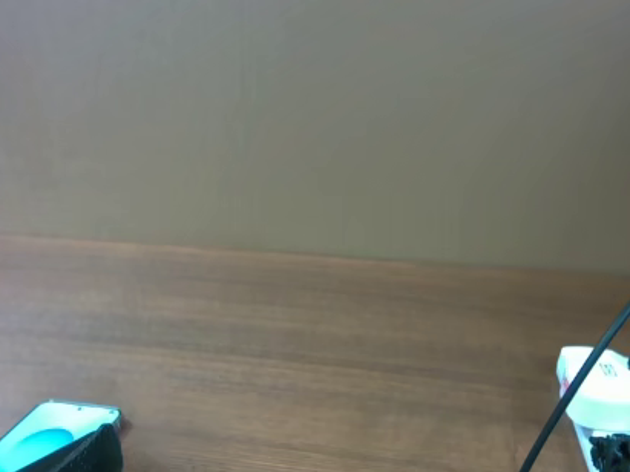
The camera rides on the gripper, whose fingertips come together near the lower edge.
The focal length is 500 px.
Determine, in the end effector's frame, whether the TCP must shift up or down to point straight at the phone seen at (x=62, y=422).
down
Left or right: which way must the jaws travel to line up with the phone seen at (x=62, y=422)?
left
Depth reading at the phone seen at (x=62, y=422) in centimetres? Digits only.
35.2
